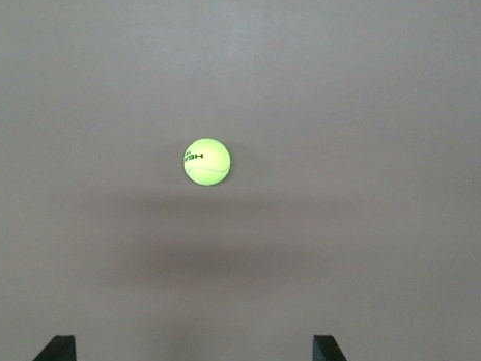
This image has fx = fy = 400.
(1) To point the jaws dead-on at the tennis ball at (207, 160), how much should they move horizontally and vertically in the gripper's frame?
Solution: 0.8 centimeters to the left, 6.9 centimeters up
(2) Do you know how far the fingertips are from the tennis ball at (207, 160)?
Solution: 39.4 centimeters
